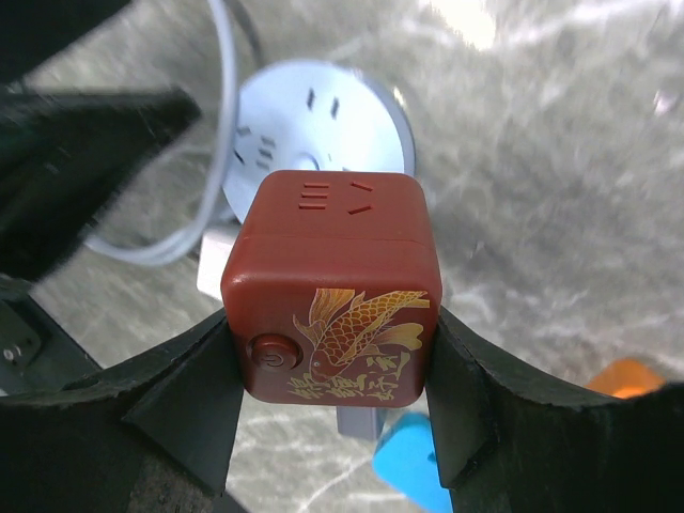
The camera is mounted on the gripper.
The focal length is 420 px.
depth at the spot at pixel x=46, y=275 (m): 0.140
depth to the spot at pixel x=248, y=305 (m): 0.107
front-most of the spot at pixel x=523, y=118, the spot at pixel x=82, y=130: spot at pixel x=82, y=130
